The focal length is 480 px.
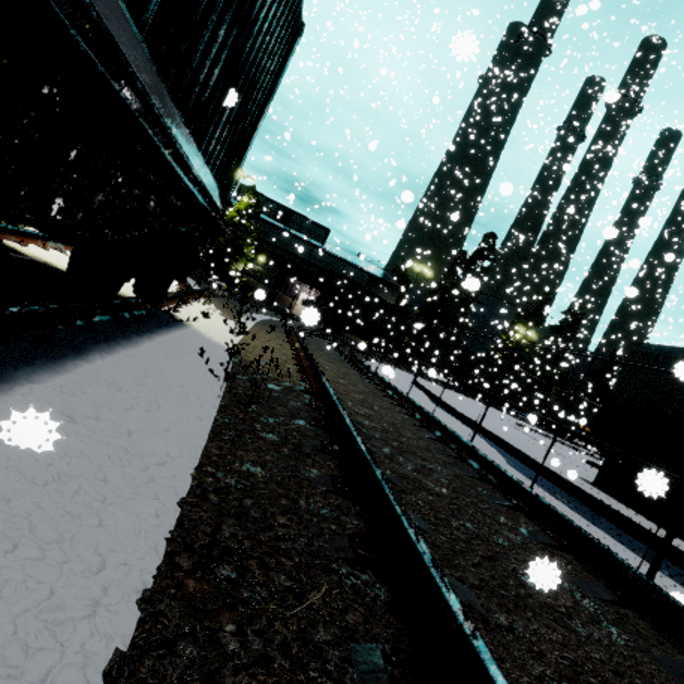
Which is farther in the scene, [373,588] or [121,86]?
[121,86]

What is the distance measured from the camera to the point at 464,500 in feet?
13.1

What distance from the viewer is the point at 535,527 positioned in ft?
13.5

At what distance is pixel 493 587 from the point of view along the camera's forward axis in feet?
7.98

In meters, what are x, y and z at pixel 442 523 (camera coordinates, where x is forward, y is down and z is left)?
(3.12, 1.21, -0.67)

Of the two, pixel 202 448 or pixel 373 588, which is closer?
pixel 373 588

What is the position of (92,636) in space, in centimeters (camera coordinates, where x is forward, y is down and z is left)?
(119, 73, 62)

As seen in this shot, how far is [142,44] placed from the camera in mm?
2351

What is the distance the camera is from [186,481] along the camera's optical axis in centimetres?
222

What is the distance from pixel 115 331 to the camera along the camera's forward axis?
397 cm

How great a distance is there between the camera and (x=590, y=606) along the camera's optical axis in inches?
110

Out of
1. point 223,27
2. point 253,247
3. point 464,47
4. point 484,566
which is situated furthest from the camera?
point 253,247

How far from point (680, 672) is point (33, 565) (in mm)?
2991

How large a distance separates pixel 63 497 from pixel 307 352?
6904 millimetres

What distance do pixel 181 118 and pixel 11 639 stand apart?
124 inches

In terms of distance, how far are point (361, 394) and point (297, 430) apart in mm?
4365

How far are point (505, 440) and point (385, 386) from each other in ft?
14.2

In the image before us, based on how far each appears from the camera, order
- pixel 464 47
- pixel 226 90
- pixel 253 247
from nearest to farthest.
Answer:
pixel 464 47 → pixel 226 90 → pixel 253 247

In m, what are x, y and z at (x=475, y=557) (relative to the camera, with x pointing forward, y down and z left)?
(2.75, 1.28, -0.79)

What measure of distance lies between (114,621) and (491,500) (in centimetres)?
382

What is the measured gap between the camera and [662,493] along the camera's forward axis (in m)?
2.96

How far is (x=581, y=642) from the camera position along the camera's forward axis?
2.24 meters

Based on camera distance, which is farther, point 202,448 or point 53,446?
point 202,448
